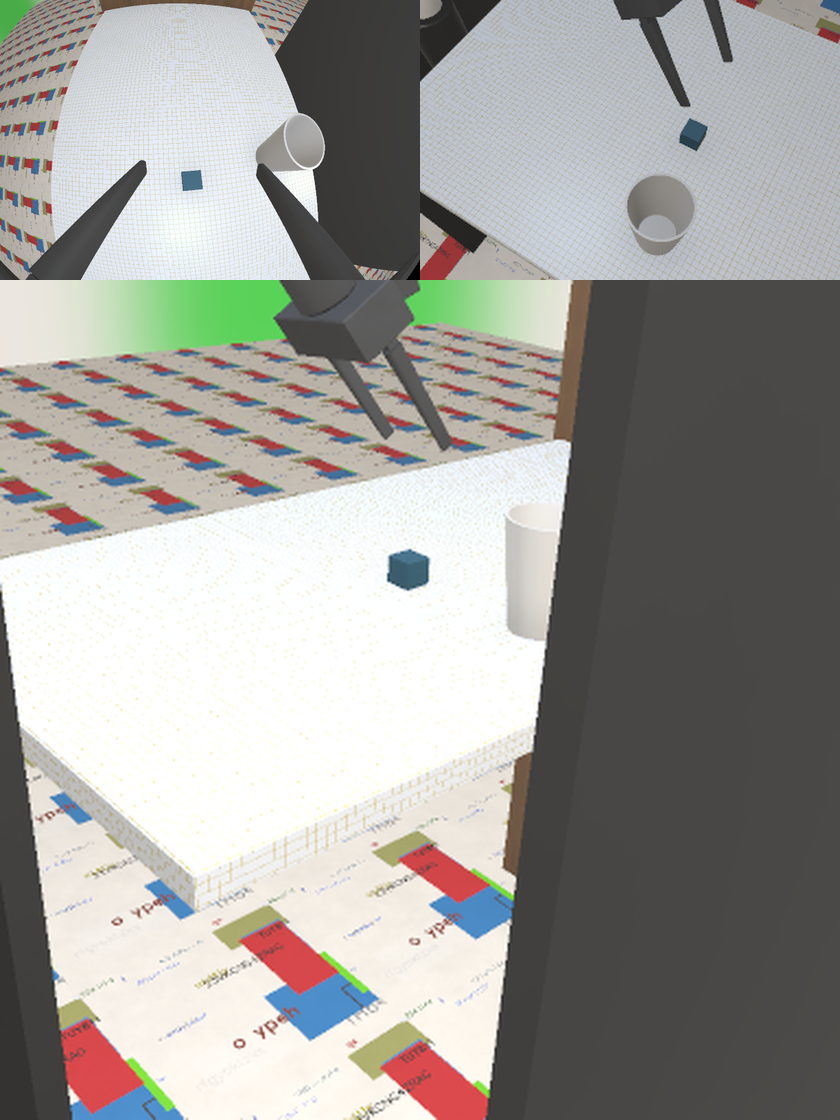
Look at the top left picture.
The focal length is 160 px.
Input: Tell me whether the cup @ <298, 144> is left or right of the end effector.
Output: right
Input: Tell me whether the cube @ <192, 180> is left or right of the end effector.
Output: left
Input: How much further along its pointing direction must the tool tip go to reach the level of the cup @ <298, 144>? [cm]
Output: 11.5
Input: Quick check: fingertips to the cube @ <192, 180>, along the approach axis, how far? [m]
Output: 0.089
